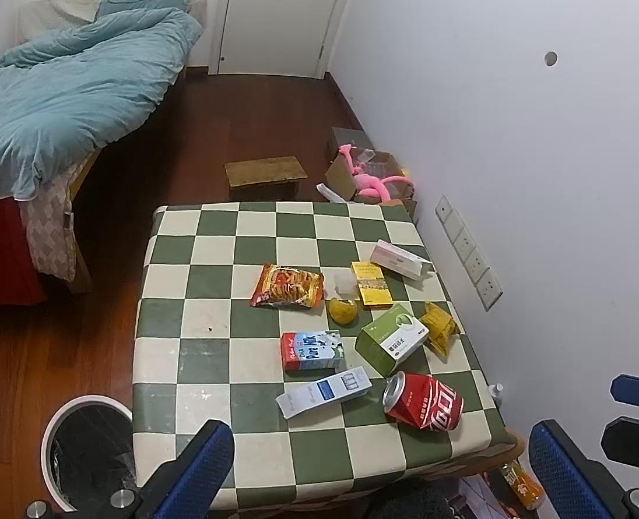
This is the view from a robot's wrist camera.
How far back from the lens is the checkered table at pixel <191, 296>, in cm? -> About 56.2 cm from the camera.
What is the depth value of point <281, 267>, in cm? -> About 60.6 cm from the camera.
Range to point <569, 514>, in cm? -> The camera is 5.9 cm from point <569, 514>.
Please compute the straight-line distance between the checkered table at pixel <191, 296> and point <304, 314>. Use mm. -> My estimate is 190 mm.
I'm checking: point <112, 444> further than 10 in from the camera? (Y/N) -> Y.
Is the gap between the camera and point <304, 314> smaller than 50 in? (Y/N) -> Y.
